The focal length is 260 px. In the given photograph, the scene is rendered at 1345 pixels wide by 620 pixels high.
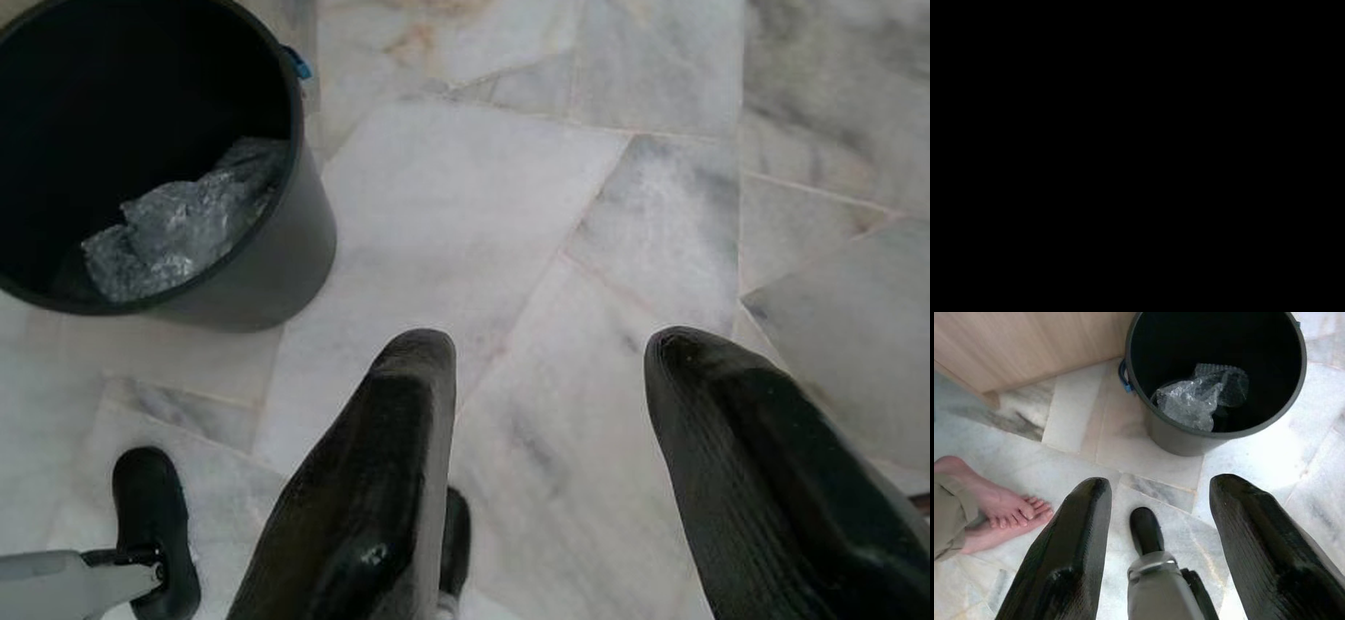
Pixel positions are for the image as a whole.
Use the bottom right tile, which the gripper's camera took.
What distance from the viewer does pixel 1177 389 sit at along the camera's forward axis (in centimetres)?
56.5

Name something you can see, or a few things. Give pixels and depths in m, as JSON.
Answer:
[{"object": "bin", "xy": [1217, 376], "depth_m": 0.598}]

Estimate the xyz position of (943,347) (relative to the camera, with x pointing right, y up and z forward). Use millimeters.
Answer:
(-358, 213, 467)

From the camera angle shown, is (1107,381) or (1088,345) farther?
(1107,381)

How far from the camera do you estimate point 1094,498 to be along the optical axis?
0.252ft

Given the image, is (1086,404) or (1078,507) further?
(1086,404)

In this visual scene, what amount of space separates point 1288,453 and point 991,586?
813mm

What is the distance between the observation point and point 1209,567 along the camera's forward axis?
61.9cm

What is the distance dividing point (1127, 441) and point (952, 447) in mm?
476

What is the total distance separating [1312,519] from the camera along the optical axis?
64.4 centimetres

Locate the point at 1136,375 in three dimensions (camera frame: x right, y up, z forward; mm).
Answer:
(-10, 164, 474)

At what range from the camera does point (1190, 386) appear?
22.42 inches

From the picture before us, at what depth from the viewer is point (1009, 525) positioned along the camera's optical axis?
0.616 meters

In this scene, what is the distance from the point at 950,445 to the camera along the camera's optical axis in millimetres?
701

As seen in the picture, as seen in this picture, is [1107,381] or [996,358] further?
[1107,381]

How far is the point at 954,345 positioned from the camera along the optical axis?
1.537 feet

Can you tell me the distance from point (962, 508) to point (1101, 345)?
0.448 m
